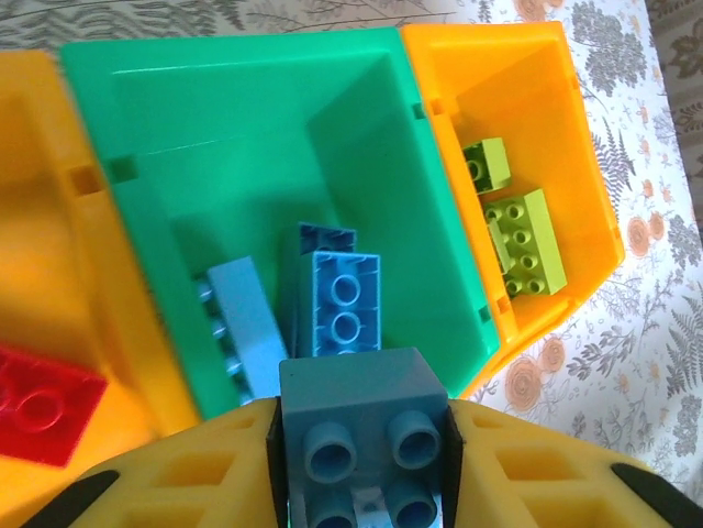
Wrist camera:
Input: Is point 156,92 located more distant from the camera compared to the green rectangular plastic bin @ 264,132?
[A] Yes
[B] No
Output: [B] No
Input: Tell me the depth offset from point 193,339 to point 521,292.
[A] 16 cm
[B] 8 cm
Output: [A] 16 cm
Input: Distance, the green rectangular plastic bin @ 264,132 to point 521,292?
[A] 10 cm
[B] 35 cm
[C] 19 cm
Output: [C] 19 cm
